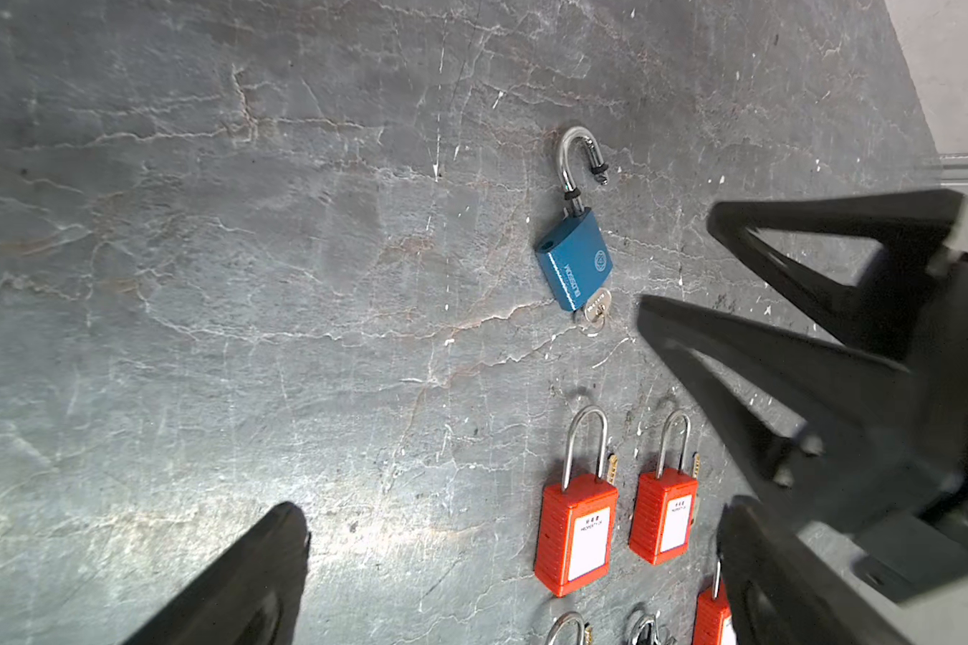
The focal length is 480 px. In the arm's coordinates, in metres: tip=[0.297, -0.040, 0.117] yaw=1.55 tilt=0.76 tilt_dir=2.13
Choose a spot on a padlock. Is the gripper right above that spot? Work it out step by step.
Padlock: pixel (572, 263)
Going straight down, the gripper lands at: (327, 387)
Error right in the picture ≈ 0.113 m
Error up in the picture ≈ 0.037 m
Picture right, in the arm's axes = (cos(yaw), sin(yaw)) = (cos(1.55), sin(1.55)) = (0.021, 1.000)
Picture up, in the arm's axes = (-sin(yaw), cos(yaw)) = (-1.000, 0.021)
Move = error right * picture right + error up * picture up = 0.113 * (0.021, 1.000) + 0.037 * (-1.000, 0.021) = (-0.035, 0.114) m
New position = tip + move = (0.297, -0.040) + (-0.035, 0.114) = (0.262, 0.074) m
Length of the move = sqrt((-0.035)^2 + 0.114^2) = 0.119 m
Lined up (within 0.02 m)? 0.119 >= 0.02, so no
